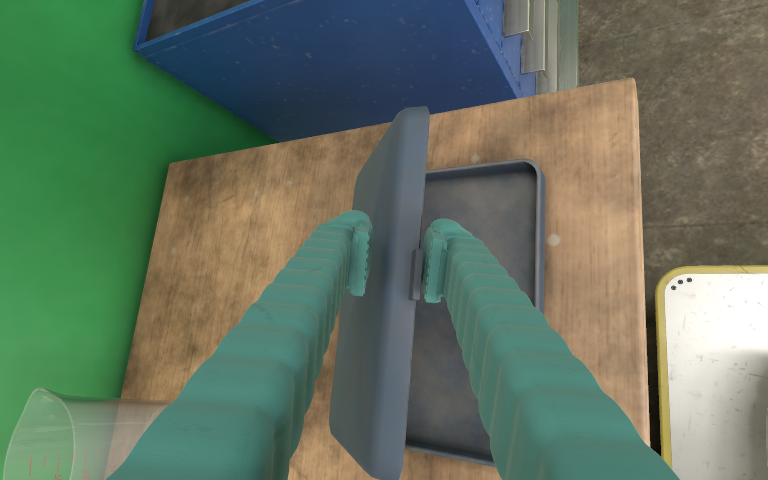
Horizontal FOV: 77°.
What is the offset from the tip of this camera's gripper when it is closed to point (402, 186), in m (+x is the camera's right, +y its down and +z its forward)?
(0.004, -0.044, 0.015)

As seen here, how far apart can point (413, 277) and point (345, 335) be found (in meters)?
0.13

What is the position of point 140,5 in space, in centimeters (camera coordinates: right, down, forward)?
(-35.2, -33.9, 69.5)

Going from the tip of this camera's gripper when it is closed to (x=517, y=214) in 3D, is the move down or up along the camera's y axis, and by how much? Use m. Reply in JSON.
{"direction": "up", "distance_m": 0.032}

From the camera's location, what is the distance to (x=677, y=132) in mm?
1196

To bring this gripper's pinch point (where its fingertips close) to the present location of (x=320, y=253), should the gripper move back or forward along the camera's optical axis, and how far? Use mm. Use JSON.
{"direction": "back", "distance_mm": 83}

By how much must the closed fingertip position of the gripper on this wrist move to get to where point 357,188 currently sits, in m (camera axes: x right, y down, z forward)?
(-0.033, -0.058, 0.150)

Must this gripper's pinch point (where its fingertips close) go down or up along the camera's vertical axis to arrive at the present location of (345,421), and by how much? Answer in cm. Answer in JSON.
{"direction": "down", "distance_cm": 12.4}

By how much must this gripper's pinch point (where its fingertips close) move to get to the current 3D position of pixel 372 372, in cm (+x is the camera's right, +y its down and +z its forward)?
(-1.5, 7.4, -0.3)

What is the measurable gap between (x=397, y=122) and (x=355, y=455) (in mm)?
224

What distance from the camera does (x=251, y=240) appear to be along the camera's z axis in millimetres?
591

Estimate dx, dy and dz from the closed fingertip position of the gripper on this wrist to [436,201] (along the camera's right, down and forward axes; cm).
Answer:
(4.3, -4.7, 16.7)

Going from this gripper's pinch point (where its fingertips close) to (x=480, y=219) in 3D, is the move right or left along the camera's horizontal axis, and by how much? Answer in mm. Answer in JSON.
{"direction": "right", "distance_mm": 81}

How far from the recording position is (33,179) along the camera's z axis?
56.7 centimetres

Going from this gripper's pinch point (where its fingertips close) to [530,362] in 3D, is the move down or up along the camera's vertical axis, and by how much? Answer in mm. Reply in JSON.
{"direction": "down", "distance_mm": 23}

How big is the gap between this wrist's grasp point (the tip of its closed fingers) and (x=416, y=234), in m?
0.02

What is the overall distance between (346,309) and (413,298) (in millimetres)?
136

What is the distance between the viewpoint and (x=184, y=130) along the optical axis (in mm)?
751

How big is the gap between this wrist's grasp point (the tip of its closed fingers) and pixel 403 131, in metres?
0.09

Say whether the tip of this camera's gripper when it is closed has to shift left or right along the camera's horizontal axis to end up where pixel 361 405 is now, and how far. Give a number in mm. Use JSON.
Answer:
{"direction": "left", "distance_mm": 23}
